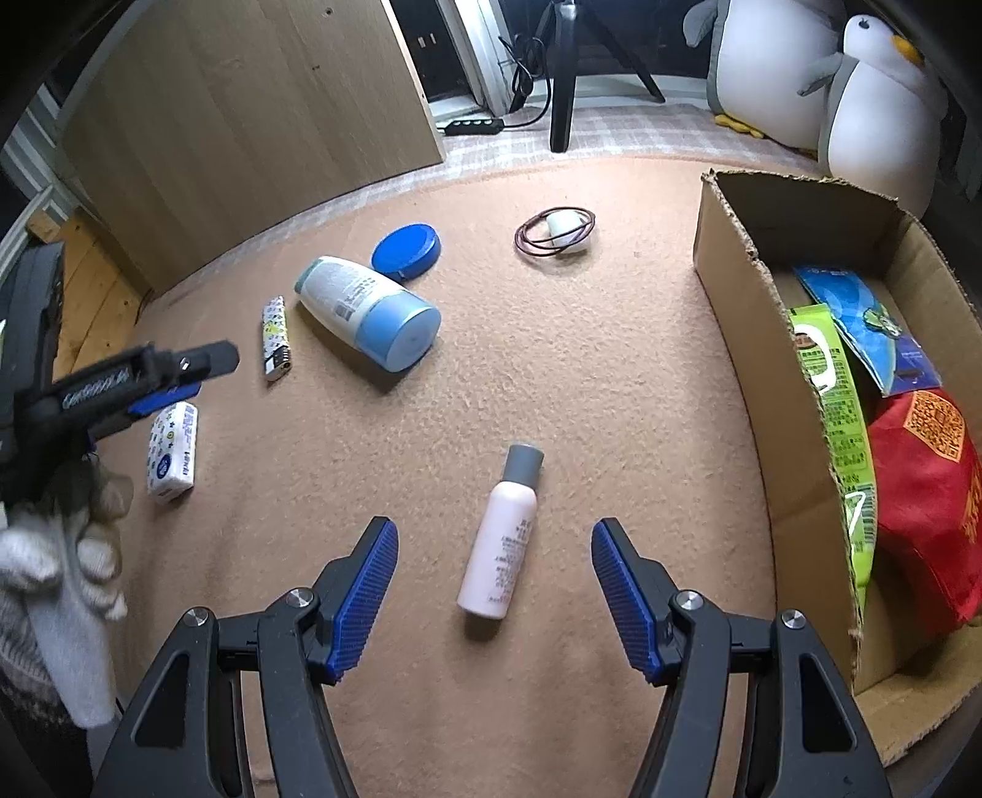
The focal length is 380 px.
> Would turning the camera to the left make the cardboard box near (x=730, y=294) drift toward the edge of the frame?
yes
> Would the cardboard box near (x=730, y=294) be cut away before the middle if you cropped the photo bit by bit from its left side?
no
